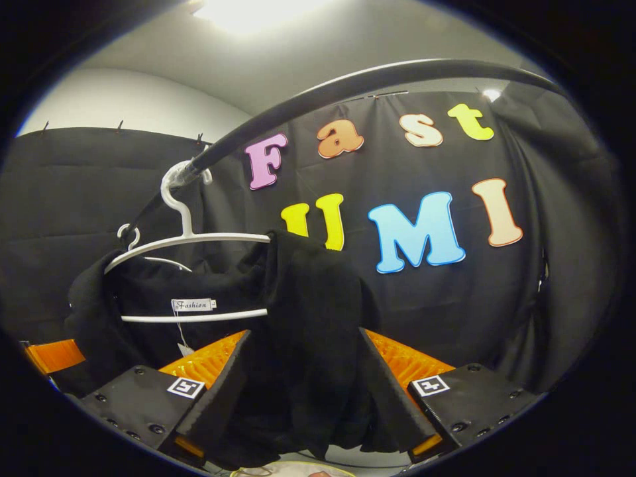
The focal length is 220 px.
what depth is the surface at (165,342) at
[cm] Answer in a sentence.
In camera coordinates, the surface at (165,342) has a depth of 18.6 centimetres.
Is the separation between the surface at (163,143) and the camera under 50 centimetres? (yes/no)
no
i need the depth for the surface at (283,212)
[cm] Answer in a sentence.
The surface at (283,212) lies at roughly 104.1 centimetres from the camera.
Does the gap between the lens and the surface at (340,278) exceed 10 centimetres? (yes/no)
yes
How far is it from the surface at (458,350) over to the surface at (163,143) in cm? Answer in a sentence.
The segment joining the surface at (458,350) and the surface at (163,143) has a length of 212.9 centimetres.
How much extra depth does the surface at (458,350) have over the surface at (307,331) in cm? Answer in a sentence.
Compared with the surface at (307,331), the surface at (458,350) is farther from the lens by 40.9 centimetres.
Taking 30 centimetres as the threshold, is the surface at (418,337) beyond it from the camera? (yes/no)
yes
